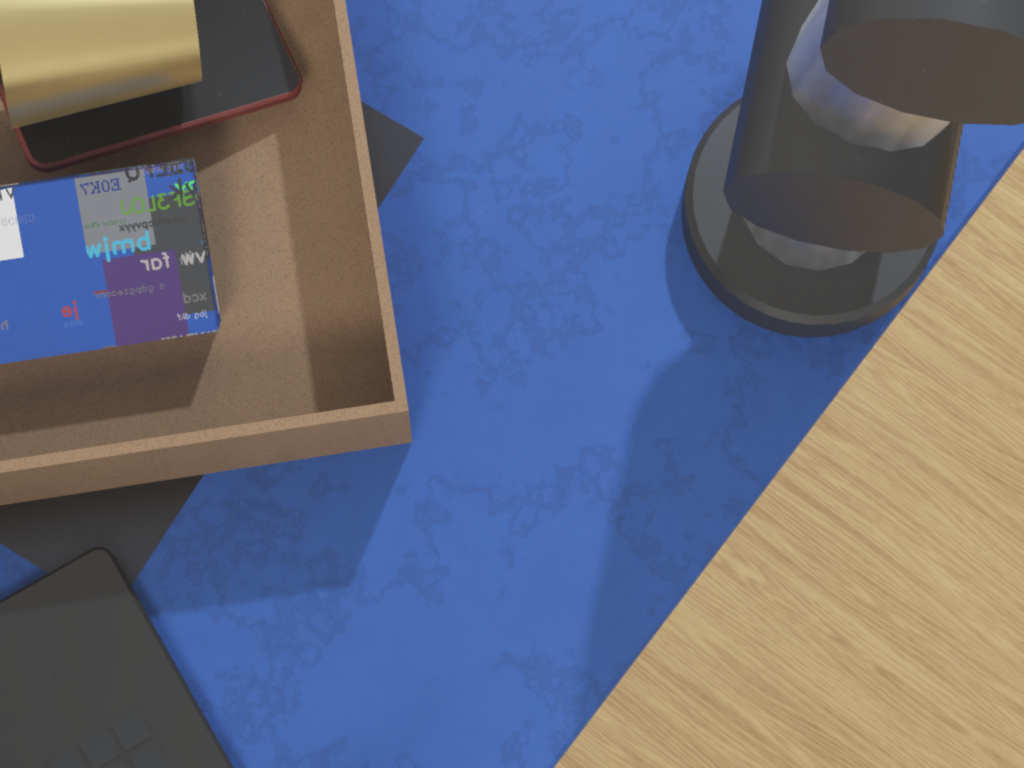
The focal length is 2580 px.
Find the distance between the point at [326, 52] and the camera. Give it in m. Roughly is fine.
1.4 metres

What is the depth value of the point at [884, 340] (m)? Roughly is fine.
2.2 metres

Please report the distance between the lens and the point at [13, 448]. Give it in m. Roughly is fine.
1.4 metres

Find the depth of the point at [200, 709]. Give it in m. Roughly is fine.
1.4 metres

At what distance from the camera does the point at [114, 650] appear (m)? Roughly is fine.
1.4 metres

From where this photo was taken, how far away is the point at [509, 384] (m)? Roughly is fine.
1.4 metres

